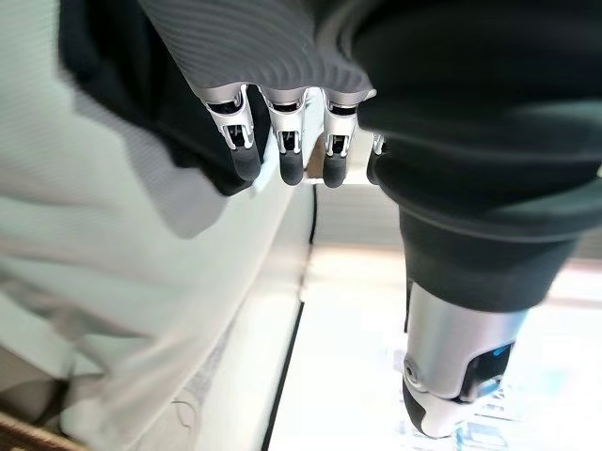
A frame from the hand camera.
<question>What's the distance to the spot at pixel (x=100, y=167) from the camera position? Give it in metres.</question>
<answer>0.248 m</answer>
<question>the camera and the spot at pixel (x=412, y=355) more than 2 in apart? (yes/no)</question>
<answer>Yes</answer>
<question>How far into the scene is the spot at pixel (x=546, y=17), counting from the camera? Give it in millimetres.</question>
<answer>37 mm</answer>
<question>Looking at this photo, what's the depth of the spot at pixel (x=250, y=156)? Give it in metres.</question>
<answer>0.154 m</answer>
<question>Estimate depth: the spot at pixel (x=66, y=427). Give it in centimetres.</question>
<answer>41.2 cm</answer>
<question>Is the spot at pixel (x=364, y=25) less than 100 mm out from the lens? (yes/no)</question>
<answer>Yes</answer>
